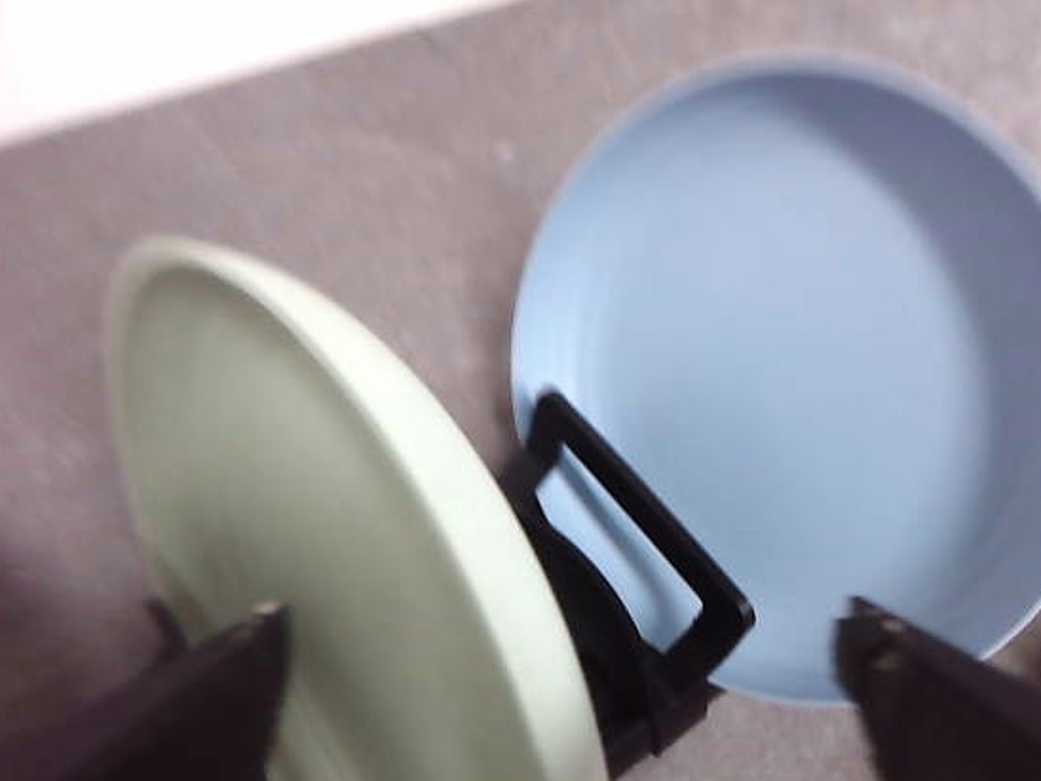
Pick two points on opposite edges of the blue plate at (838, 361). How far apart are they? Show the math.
Actual span: about 19.8 cm
Opposite edges: (628, 116), (1028, 623)
Apparent span = sqrt((1028 - 628)^2 + (623 - 116)^2) = 646 px
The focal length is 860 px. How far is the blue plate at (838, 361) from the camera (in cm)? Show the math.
Depth = focal length * actual span / apparent span = 860 * 19.8 / 646 = 26.4 cm
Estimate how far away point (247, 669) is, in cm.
9.8
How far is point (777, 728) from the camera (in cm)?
9.1
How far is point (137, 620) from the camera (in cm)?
31.8
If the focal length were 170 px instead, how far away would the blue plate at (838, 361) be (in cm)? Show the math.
Depth = focal length * actual span / apparent span = 170 * 19.8 / 646 = 5.2 cm
